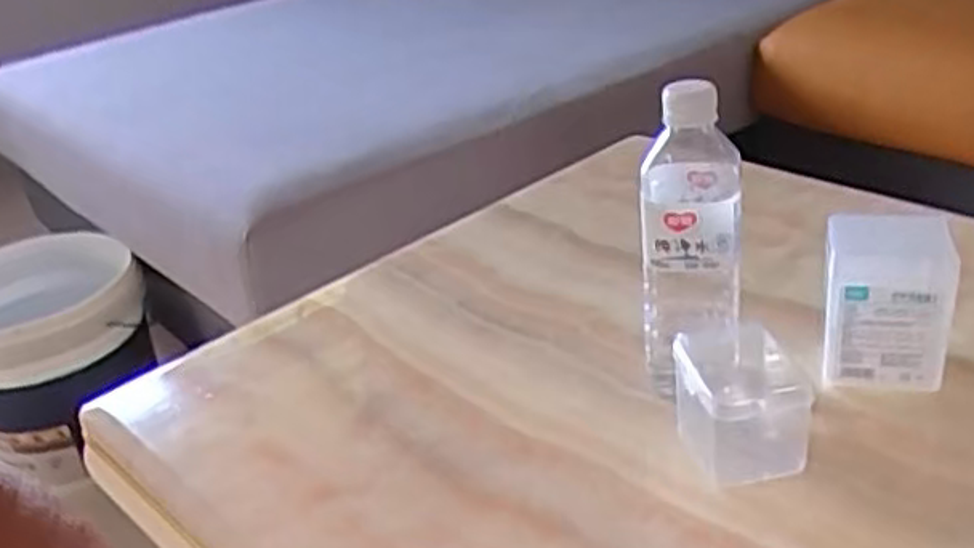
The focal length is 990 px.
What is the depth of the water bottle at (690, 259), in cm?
64.4
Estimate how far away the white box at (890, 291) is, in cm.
65.1
